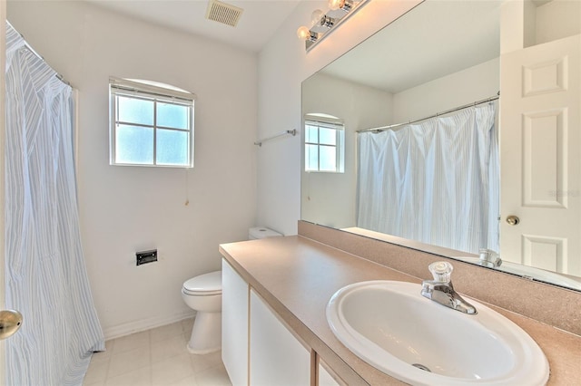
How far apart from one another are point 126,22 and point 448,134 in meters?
2.33

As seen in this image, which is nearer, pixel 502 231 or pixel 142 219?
pixel 502 231

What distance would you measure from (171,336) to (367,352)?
1905 millimetres

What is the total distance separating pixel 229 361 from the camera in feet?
4.18

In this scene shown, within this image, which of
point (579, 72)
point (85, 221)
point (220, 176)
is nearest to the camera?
point (579, 72)

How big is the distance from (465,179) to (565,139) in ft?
0.89

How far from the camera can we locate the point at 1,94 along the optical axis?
18.4 inches

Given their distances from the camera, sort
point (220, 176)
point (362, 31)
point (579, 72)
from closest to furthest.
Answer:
point (579, 72) < point (362, 31) < point (220, 176)

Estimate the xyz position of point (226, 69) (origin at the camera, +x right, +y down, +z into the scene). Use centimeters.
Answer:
(-59, -115, 220)

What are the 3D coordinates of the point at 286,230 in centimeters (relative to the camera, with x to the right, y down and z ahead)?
(-3, 30, 188)

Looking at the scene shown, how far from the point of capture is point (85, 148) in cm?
171

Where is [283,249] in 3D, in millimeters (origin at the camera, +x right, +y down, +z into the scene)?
(-37, 311, 1305)

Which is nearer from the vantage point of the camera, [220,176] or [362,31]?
[362,31]

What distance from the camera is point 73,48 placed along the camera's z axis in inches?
65.2

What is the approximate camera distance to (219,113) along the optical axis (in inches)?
85.9

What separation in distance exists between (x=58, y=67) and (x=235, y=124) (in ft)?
4.10

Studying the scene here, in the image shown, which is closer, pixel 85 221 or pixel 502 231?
pixel 502 231

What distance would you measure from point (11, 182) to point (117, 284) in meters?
1.17

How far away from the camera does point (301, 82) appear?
1688 mm

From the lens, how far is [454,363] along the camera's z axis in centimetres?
60

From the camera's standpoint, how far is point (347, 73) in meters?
1.34

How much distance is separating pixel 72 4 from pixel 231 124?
130 cm

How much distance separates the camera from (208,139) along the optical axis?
214cm
